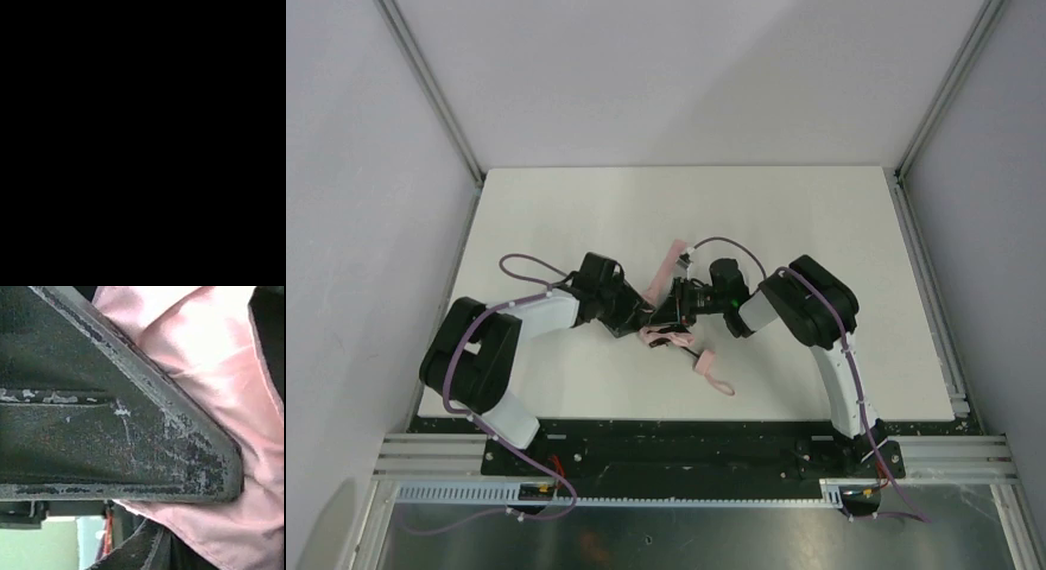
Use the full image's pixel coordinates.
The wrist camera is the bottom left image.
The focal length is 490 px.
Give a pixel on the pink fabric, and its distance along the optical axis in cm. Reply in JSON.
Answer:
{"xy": [210, 370], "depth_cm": 11.5}

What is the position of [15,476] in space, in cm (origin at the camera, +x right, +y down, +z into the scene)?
(-3.0, 1.2, 12.6)

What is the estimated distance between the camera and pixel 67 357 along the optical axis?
11.7cm

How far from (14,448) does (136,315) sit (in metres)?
0.044

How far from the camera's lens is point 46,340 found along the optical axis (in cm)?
11.8

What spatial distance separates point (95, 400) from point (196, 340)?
2.8 centimetres

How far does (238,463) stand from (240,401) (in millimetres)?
15

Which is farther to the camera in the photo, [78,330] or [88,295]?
[88,295]

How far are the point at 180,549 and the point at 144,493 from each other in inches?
0.60

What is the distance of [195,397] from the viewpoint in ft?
0.388

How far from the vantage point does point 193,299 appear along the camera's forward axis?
0.402 feet

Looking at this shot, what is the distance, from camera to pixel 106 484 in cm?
11.7

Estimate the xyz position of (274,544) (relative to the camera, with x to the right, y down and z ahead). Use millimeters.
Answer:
(32, 28, 114)

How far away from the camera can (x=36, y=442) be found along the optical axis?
12.2cm

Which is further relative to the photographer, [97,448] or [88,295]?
[88,295]

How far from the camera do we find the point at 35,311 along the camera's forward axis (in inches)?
4.67

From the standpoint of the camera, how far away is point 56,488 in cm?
11.9

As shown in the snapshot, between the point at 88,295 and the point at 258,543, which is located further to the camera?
the point at 88,295
